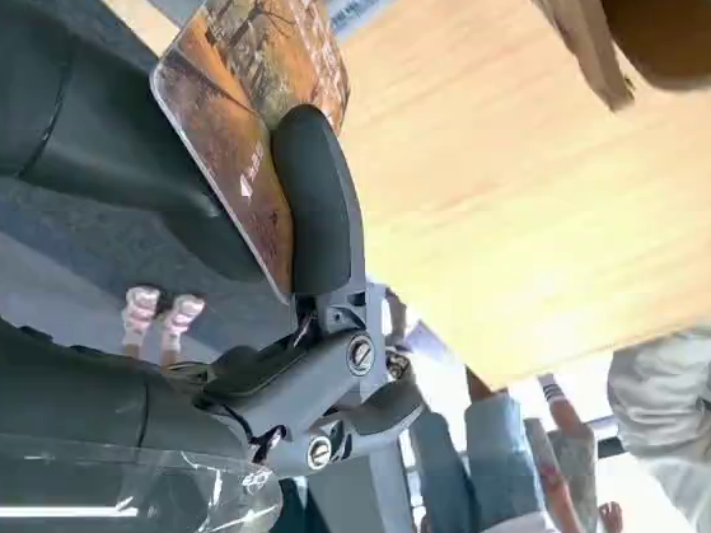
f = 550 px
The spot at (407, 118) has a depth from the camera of 27.8 centimeters.
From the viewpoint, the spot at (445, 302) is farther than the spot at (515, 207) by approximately 8.0 centimeters.
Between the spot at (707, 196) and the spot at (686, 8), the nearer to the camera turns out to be the spot at (686, 8).
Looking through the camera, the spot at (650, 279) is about 45.0 centimeters away.
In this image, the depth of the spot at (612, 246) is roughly 40.2 centimeters.
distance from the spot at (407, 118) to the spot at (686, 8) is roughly 17.1 centimeters
